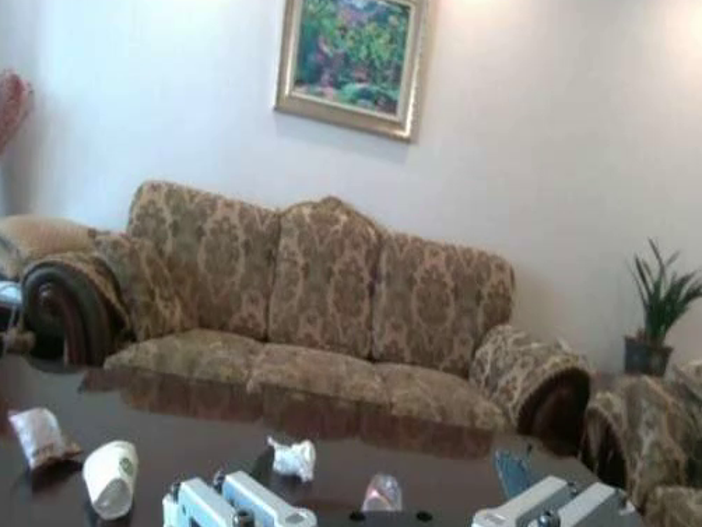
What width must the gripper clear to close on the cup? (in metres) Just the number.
0.083
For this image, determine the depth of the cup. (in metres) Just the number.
0.726
